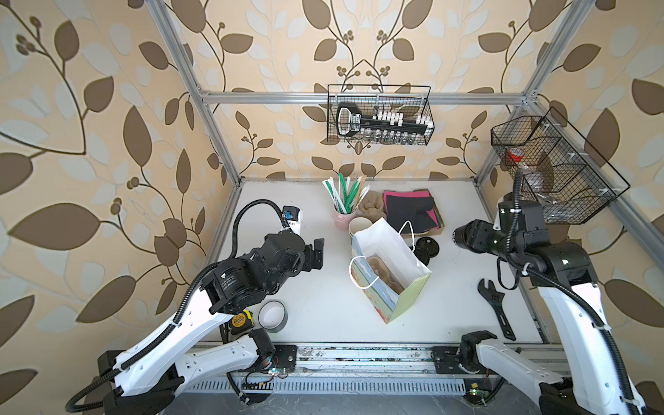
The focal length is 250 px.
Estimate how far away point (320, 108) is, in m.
0.979
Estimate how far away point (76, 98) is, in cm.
52.8
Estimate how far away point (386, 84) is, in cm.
90.6
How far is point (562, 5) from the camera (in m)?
0.736
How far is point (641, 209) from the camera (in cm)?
58.5
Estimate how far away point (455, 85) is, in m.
0.905
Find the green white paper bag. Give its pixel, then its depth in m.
(392, 274), 0.876 m
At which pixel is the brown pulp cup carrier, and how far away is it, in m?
(381, 269), 0.905 m
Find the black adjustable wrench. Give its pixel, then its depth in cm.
(495, 298), 85.8 cm
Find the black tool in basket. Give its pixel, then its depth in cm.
(349, 120), 85.7 cm
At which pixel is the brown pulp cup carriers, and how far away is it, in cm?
(372, 208), 104.8 cm
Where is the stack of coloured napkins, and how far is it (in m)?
(407, 212), 1.019 m
